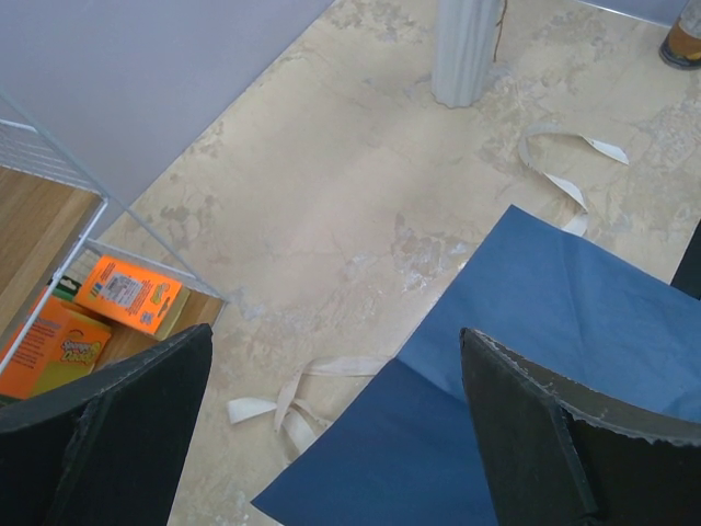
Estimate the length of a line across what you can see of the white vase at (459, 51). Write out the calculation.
Physical span ≈ 8.0 cm
Edge pixels: (435, 48), (492, 56)
Span in pixels = √((492 − 435)² + (56 − 48)²) = 58 px
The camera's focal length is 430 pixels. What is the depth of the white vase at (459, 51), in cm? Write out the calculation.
Distance = focal length × physical span ÷ span in pixels = 430 × 8.0 ÷ 58 = 59.3 cm
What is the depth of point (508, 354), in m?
0.115
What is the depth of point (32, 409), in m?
0.078
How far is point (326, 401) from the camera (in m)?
0.505
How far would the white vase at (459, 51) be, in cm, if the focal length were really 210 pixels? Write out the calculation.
Distance = focal length × physical span ÷ span in pixels = 210 × 8.0 ÷ 58 = 29.0 cm
